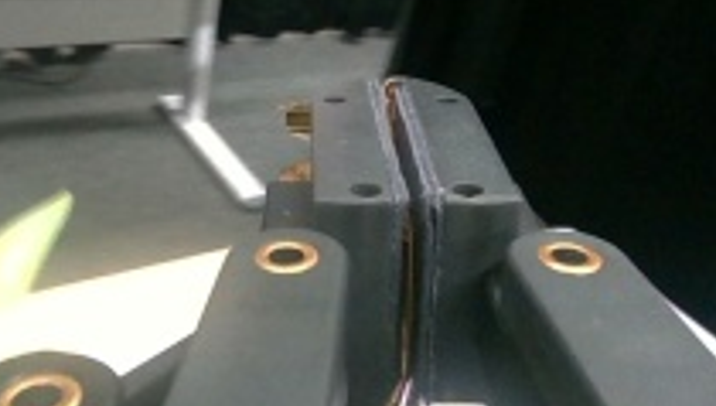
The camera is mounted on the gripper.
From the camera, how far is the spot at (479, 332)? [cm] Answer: 8.9
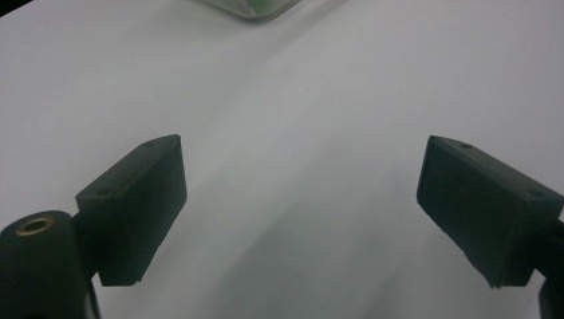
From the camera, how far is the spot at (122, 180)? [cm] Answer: 7.2
